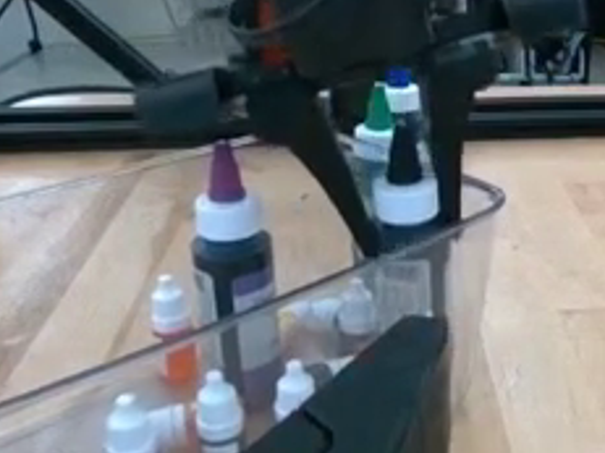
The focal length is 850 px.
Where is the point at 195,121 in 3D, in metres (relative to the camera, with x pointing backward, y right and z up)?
(-0.328, -0.039, 0.039)

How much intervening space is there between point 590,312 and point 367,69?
21.6 cm

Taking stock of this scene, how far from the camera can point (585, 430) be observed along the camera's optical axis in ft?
1.184

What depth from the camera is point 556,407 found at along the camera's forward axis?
1.242 feet

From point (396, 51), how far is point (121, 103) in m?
0.538

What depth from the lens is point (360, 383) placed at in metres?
0.081

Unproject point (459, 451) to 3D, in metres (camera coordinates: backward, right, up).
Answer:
(-0.357, 0.067, -0.095)

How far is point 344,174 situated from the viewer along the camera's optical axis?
34.5cm

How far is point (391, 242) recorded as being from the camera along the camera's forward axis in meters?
0.350

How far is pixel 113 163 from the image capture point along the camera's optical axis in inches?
28.48

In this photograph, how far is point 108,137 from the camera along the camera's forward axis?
0.752 m

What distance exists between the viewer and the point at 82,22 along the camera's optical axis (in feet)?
2.396

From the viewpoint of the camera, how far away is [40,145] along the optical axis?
75.7 cm

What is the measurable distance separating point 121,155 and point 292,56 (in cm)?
44.6

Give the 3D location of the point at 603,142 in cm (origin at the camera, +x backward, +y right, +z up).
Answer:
(-70.6, 26.1, 7.3)
